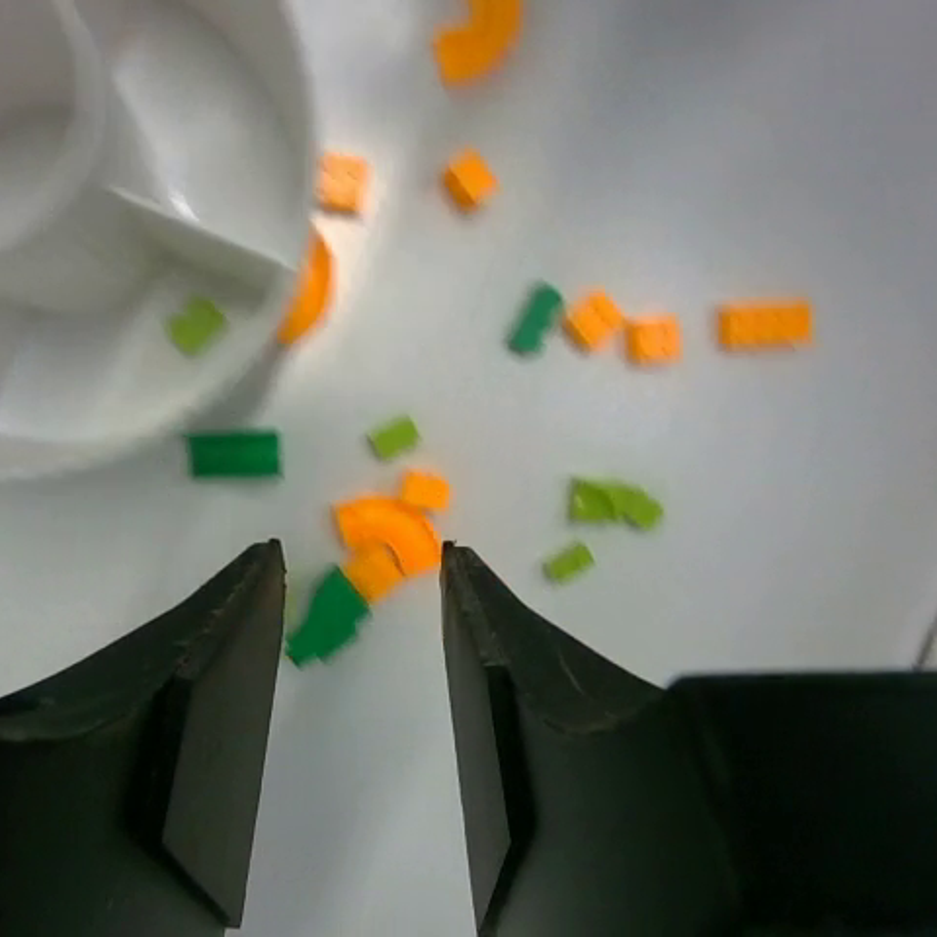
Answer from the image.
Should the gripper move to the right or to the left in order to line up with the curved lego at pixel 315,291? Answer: Left.
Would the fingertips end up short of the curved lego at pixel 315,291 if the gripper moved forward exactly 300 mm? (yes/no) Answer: No.
